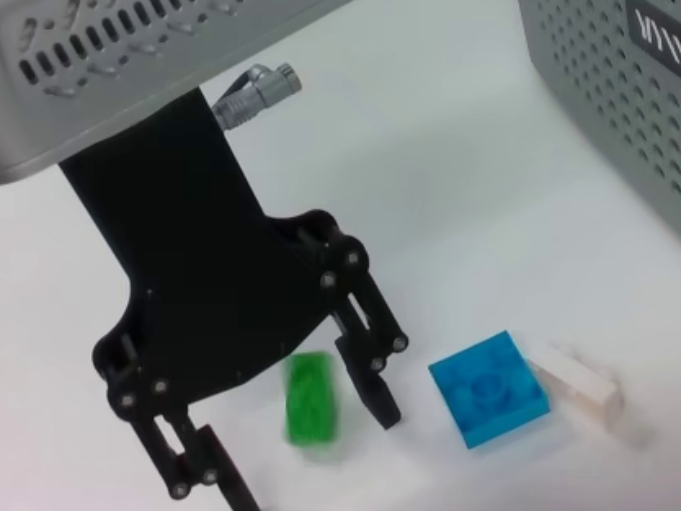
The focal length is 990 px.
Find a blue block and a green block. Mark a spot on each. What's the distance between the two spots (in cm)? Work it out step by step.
Blue block: pixel (487, 387), depth ~ 34.0 cm
Green block: pixel (311, 399), depth ~ 35.1 cm
Gap across the image ~ 6.1 cm
Depth gap = 35.1 - 34.0 = 1.1 cm
Distance = sqrt(gap across the image**2 + depth gap**2) = sqrt(6.1**2 + 1.1**2) = 6.2 cm
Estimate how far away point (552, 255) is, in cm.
38.8
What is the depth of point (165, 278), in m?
0.254
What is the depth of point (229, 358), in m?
0.270
